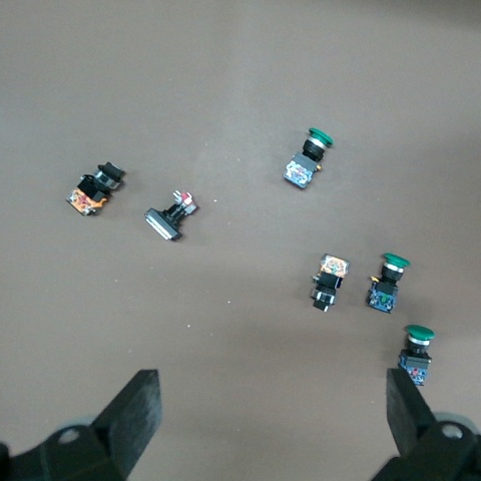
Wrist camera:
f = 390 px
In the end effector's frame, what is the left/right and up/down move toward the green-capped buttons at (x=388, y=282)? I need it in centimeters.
It's 13.8 centimeters right and 3.9 centimeters down.
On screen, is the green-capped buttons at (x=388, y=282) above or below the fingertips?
The green-capped buttons at (x=388, y=282) appears above the fingertips in the photo.
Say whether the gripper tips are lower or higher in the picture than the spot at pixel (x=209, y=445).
The gripper tips are higher in the picture.
